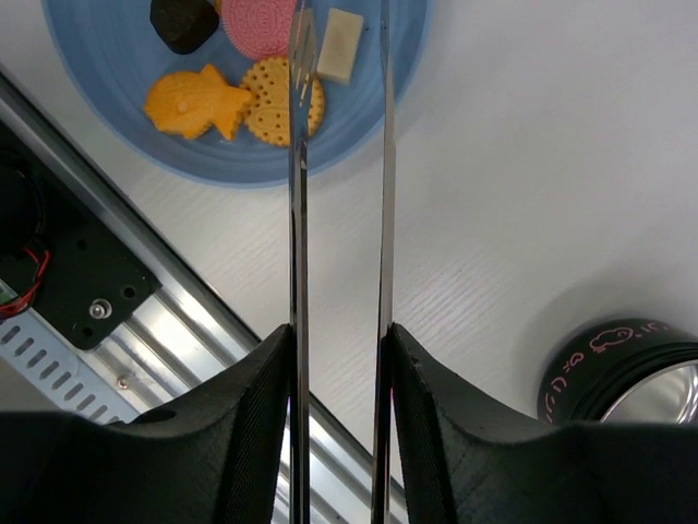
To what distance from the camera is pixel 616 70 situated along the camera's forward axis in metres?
0.243

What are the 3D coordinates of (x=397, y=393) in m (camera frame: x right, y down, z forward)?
(0.012, 0.033, 0.109)

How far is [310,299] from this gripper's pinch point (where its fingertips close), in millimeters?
130

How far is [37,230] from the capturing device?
251 mm

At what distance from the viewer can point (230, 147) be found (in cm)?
24.8

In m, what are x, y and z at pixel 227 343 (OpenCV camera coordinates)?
(-0.081, 0.051, 0.284)

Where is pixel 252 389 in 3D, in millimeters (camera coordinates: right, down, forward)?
(-19, 24, 84)

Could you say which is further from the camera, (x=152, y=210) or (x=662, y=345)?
(x=152, y=210)

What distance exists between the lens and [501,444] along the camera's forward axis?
44 mm

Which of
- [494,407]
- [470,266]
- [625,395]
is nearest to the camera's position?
[494,407]

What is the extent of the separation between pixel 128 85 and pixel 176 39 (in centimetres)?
4.0

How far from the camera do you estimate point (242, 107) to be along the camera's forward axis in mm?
227

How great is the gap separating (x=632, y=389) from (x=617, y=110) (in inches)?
6.21

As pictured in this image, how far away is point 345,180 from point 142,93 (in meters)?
0.125

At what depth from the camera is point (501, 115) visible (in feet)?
0.817

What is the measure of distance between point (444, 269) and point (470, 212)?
0.039 meters

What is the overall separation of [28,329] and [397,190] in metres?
0.256

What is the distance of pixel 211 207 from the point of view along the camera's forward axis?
10.38 inches

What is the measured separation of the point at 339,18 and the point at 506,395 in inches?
10.14

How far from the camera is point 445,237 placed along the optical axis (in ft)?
0.875

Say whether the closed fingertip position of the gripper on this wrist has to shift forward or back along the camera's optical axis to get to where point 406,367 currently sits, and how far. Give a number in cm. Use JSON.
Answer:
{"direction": "back", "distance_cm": 4.9}

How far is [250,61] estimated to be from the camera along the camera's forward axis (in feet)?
0.779

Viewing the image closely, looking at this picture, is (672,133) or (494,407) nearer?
(494,407)

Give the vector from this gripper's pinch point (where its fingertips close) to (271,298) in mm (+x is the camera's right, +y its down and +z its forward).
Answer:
(-47, 1, 129)

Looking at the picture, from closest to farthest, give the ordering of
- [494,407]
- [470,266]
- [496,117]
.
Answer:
[494,407]
[496,117]
[470,266]

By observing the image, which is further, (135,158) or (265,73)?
(135,158)

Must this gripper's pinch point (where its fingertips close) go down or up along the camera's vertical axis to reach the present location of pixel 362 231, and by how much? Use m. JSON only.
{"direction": "up", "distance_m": 0.041}
